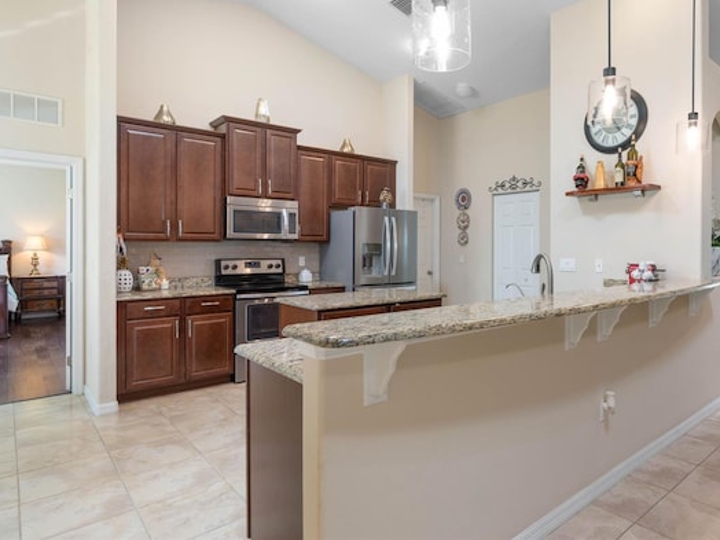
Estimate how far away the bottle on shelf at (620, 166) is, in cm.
353.9
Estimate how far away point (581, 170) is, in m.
3.762
